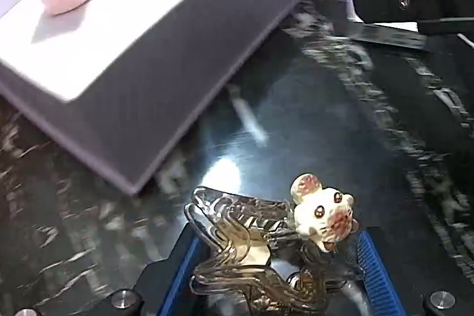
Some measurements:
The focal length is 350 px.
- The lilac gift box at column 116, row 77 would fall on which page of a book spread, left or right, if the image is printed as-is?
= left
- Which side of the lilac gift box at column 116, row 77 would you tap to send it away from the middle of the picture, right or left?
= right
